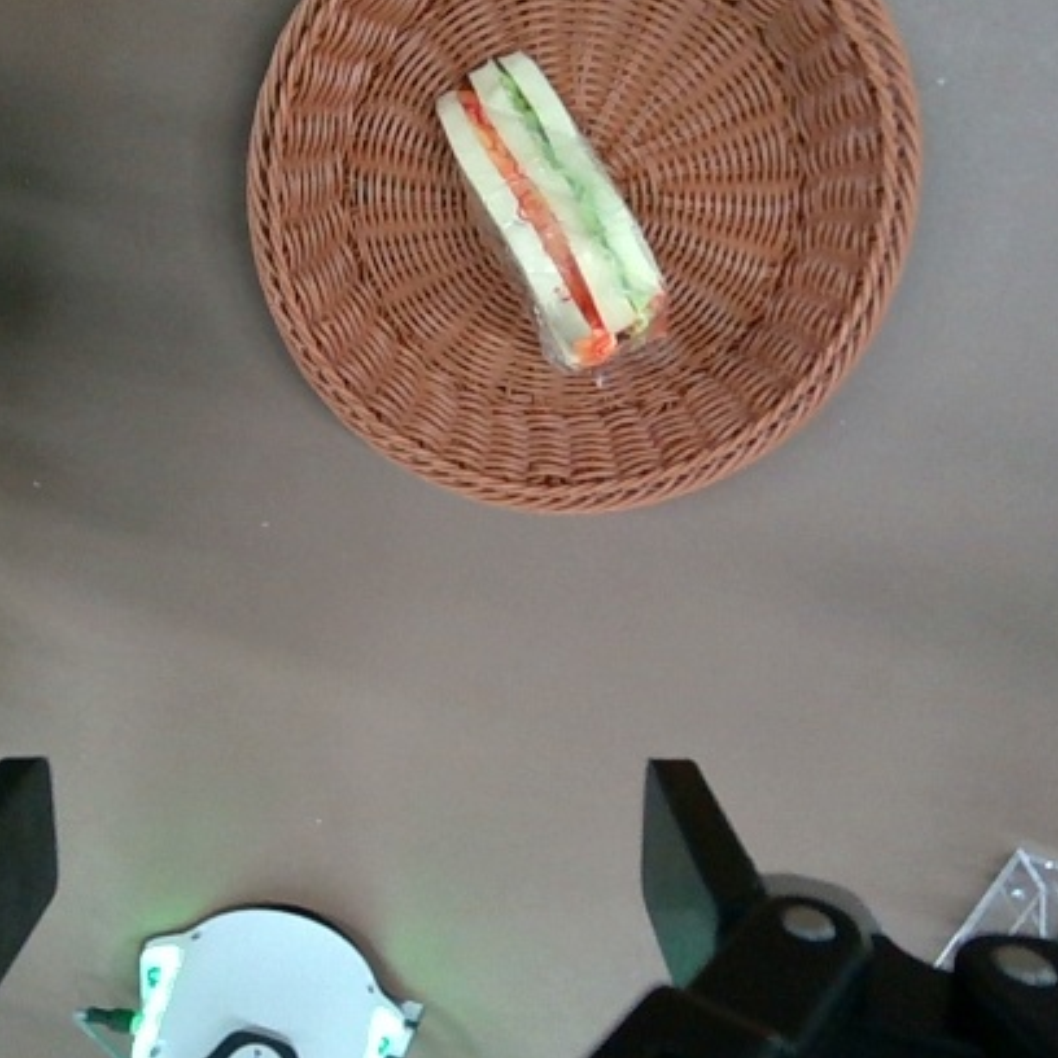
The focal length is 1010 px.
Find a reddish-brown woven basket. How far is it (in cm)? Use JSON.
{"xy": [377, 374], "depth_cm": 50.3}
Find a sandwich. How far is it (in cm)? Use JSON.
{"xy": [548, 211], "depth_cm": 41.4}
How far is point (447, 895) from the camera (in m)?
0.668
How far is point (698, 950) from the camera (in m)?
0.117
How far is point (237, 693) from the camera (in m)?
0.623
